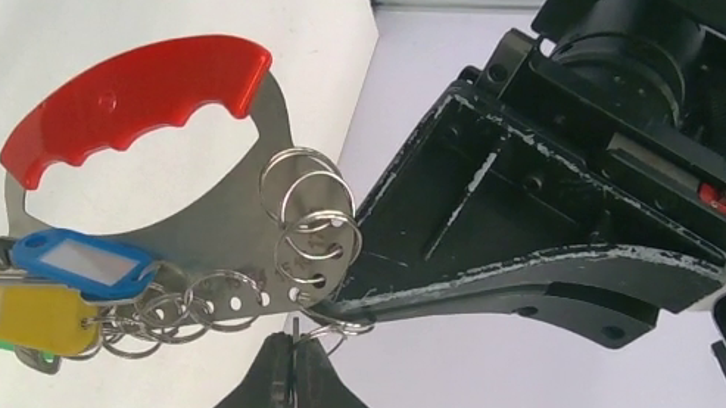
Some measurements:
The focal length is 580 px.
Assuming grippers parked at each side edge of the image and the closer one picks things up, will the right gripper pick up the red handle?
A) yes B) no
B) no
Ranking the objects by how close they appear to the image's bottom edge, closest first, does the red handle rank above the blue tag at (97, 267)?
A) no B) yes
A) no
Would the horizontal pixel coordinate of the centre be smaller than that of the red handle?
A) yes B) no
B) no
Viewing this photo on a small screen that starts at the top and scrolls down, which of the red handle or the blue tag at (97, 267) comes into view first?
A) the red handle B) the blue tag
A) the red handle
